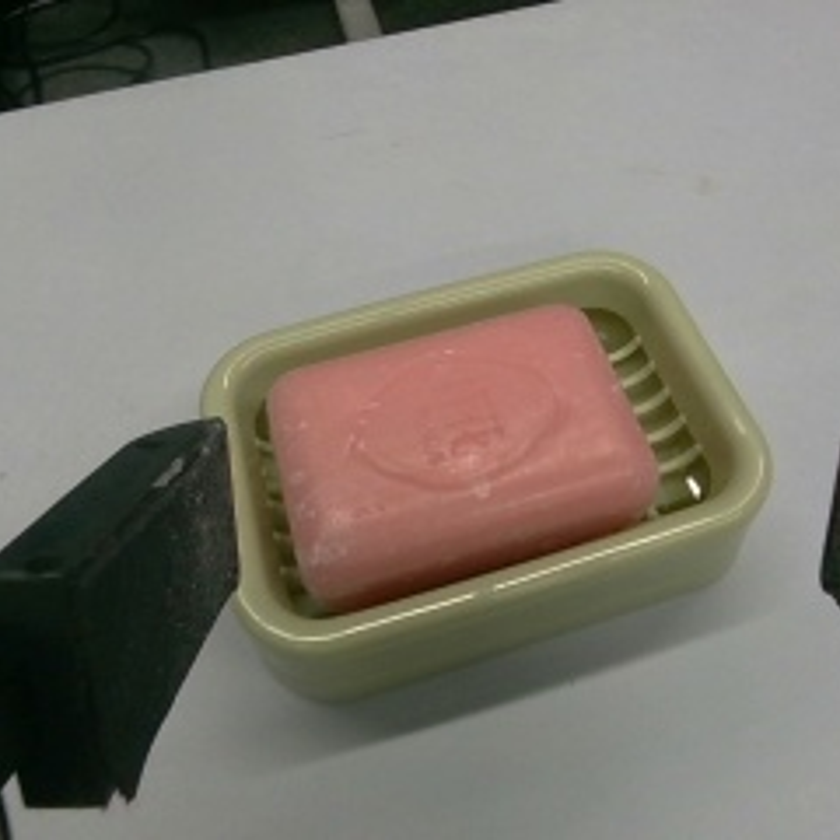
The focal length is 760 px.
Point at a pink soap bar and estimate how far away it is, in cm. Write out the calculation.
Position in the image: (463, 453)
Edges: (285, 499), (631, 410)
Span in pixels = √((631 − 285)² + (499 − 410)²) = 357 px
True span ≈ 7.4 cm
Depth = focal length × true span ÷ span in pixels = 760 × 7.4 ÷ 357 = 15.8 cm
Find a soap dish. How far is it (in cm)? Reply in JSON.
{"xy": [348, 656], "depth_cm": 15.3}
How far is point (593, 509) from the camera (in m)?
0.157
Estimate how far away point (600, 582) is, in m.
0.162
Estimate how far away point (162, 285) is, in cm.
24.3
